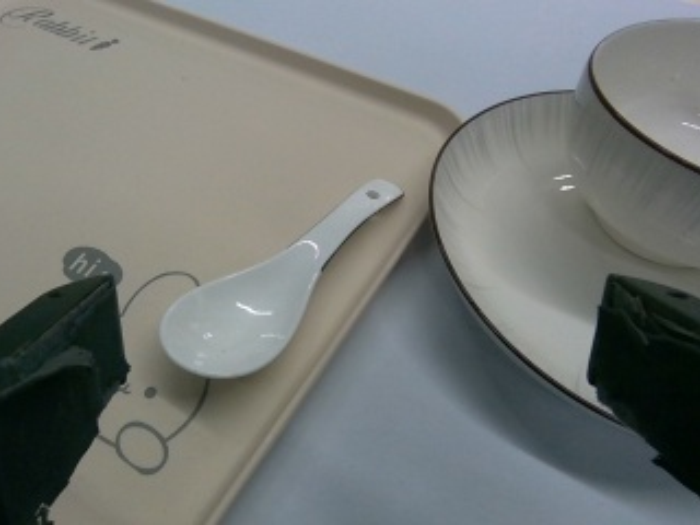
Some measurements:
Prompt: Please report the distance between the lens and the plate at (519, 252). In centimeters, please.
Response: 21.7 cm

Prompt: quick q: the surface at (690, 169) farther from cam than the spoon at (257, 300)? Answer yes or no.
Response: no

Prompt: How far away from the viewer does the surface at (580, 208) sit? In centimeters, please.
Response: 23.5 cm

Prompt: What distance separates the surface at (650, 285) from the surface at (162, 259)? In centimeters, please.
Response: 18.4 cm

Prompt: How far does the camera sit from the surface at (471, 217)? In centimeters, please.
Response: 22.3 cm

Prompt: Order the surface at (650, 285) and the surface at (162, 259) by distance to the camera: which is closest?
Response: the surface at (650, 285)

Prompt: The surface at (504, 399) is how far from the camera? In centimeters, please.
Response: 18.4 cm

